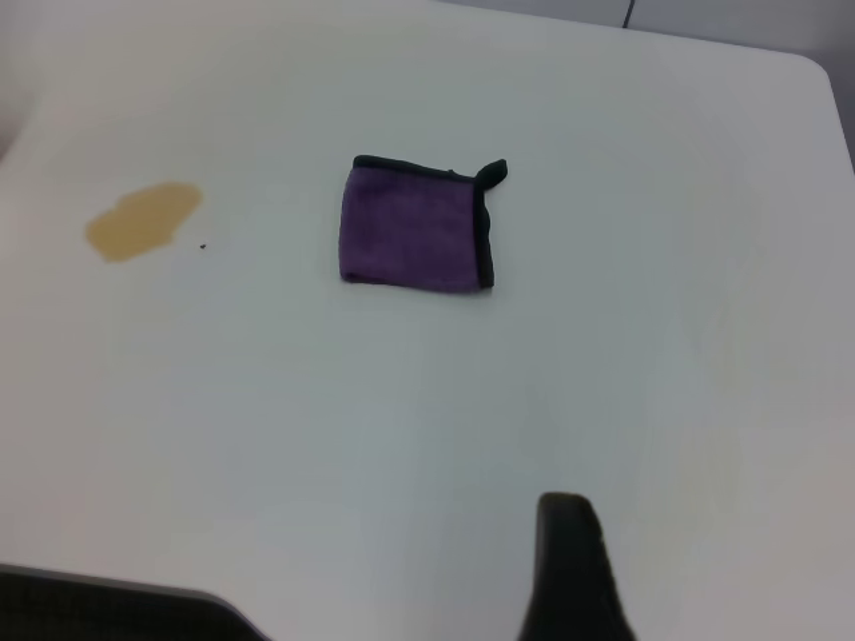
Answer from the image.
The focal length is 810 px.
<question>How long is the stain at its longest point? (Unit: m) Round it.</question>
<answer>0.09 m</answer>
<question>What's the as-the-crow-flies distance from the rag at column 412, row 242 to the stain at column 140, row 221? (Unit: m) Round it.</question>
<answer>0.20 m</answer>
